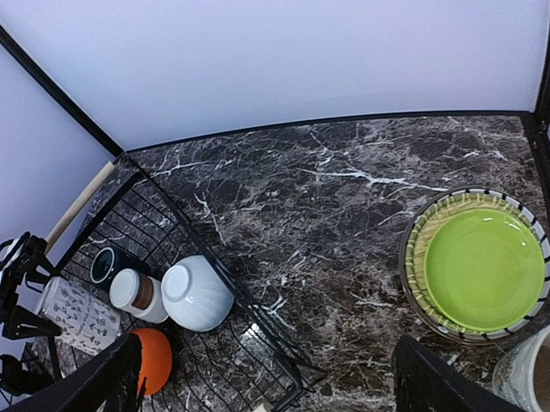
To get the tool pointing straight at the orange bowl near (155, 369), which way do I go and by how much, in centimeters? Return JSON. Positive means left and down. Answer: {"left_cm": 16.5, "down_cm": 28.9}
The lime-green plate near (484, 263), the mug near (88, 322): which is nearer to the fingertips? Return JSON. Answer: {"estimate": "lime-green plate"}
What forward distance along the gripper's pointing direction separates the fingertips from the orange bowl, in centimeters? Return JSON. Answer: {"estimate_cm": 16.6}
